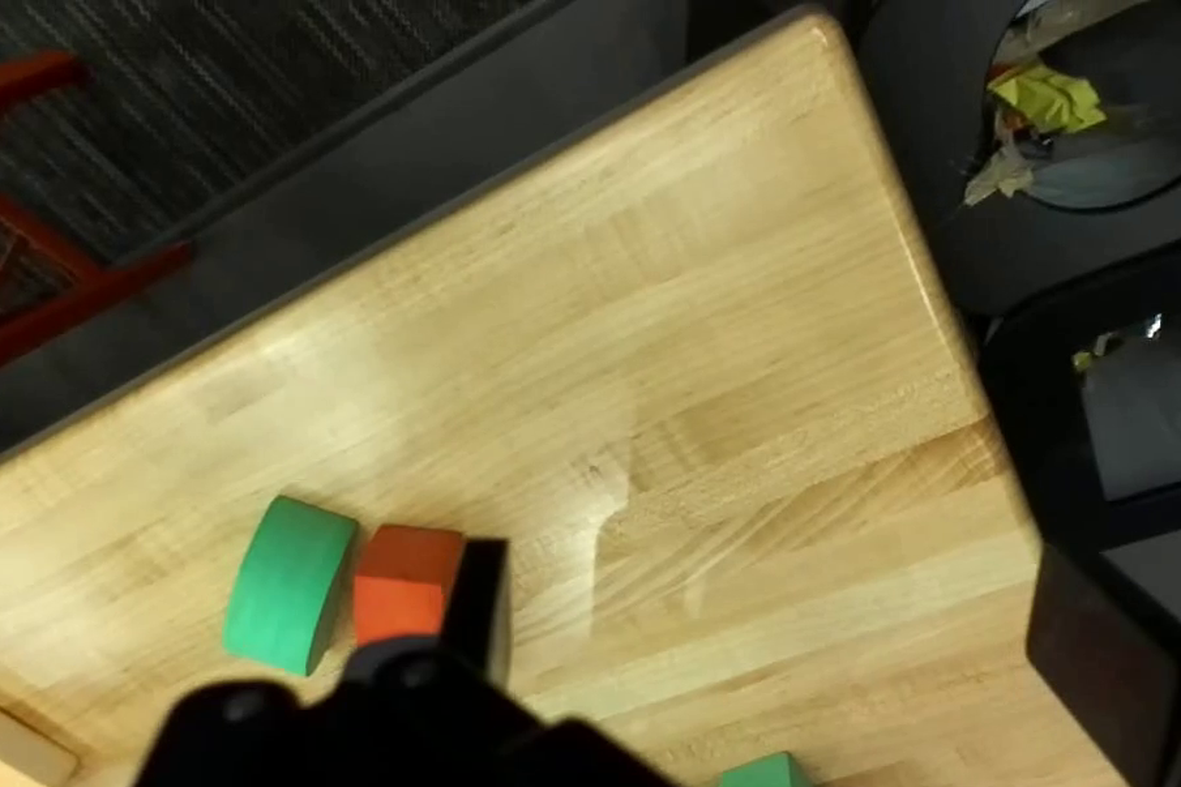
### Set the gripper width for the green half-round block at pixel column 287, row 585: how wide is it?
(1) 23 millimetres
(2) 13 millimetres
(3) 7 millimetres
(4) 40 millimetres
(4) 40 millimetres

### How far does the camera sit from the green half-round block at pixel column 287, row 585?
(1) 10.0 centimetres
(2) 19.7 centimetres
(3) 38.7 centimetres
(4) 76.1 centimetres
(3) 38.7 centimetres

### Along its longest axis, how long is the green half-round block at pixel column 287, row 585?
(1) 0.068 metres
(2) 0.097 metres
(1) 0.068 metres

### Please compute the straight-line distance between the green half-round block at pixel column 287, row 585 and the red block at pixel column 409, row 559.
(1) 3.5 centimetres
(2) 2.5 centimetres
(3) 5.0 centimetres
(3) 5.0 centimetres

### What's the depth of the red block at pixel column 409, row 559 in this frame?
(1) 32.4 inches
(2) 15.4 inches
(2) 15.4 inches

